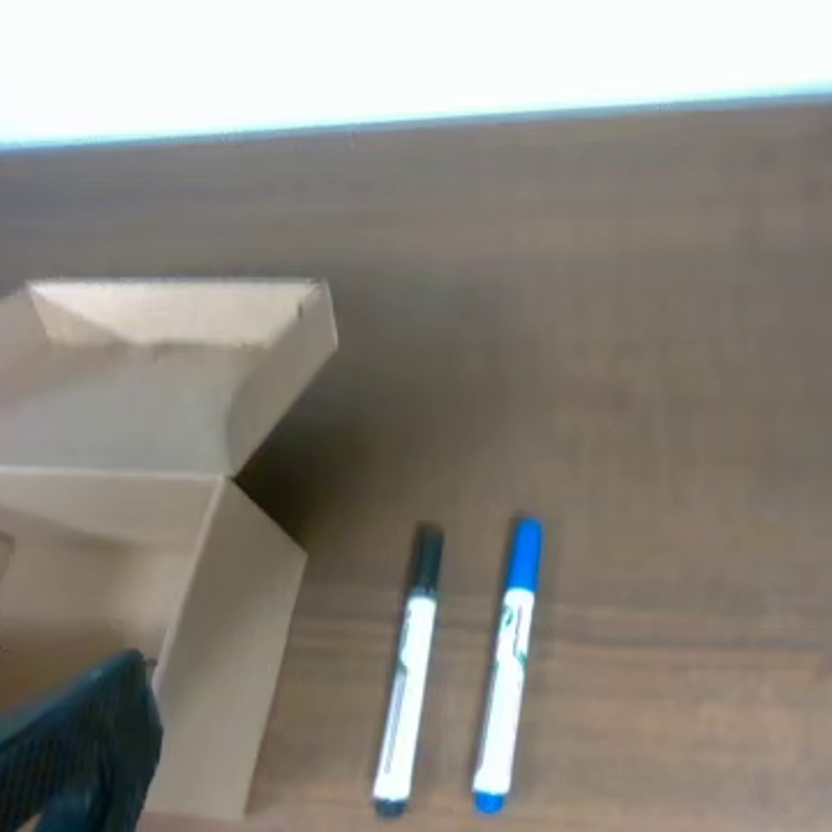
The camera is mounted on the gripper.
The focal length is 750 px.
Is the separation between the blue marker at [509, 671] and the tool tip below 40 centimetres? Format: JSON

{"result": true}

